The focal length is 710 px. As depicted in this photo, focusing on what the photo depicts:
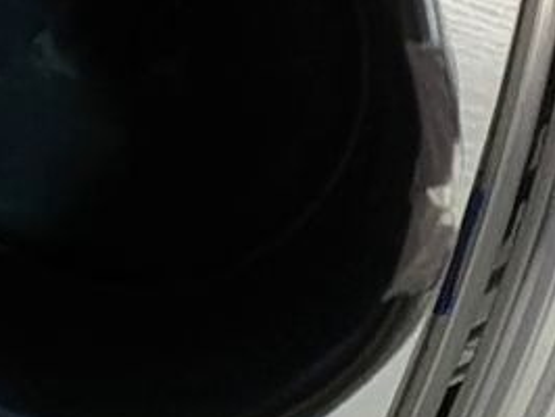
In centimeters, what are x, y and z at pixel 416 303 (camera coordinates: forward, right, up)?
(6.4, 1.3, -0.9)

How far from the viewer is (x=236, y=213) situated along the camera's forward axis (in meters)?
0.123

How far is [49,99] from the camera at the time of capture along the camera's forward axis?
0.119 m

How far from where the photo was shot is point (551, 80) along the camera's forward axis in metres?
0.218

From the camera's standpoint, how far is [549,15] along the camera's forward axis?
0.209 metres

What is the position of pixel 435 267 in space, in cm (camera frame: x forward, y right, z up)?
(6.4, 1.5, -0.6)

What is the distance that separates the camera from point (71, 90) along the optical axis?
0.395ft

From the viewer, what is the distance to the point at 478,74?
0.205 metres

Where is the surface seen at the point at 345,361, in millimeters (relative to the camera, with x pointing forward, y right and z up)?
(63, 6, -14)

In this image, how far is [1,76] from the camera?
0.116 meters

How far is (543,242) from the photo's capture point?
22.5 cm

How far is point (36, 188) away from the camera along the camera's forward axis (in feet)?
0.391
